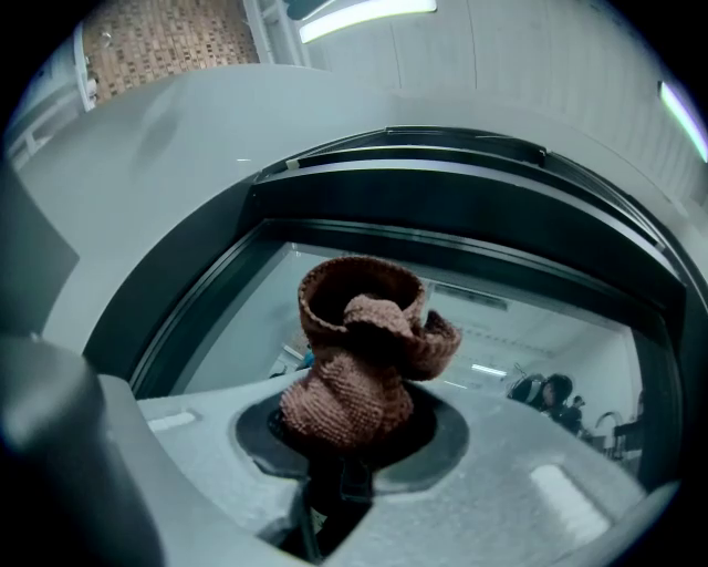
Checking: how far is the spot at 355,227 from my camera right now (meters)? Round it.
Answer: 0.27 m
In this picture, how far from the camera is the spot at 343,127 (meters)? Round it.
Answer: 0.51 m
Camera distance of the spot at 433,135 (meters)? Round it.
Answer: 0.63 m
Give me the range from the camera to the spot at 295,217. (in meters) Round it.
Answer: 0.32 m
